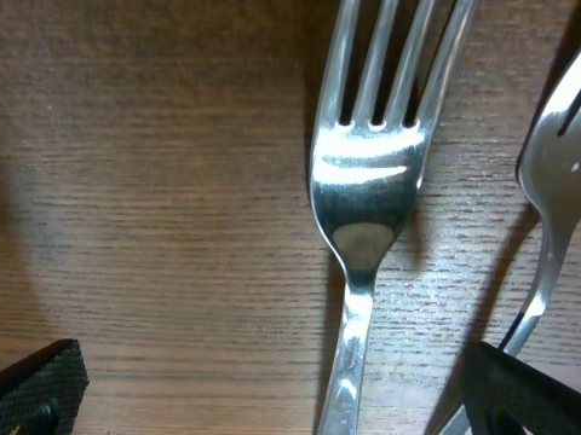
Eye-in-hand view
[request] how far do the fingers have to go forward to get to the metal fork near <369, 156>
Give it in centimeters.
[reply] 1.2
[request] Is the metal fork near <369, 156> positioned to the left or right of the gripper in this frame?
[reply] right
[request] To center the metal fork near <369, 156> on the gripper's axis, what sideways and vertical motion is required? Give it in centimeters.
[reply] 2.2 to the right, then 4.7 up
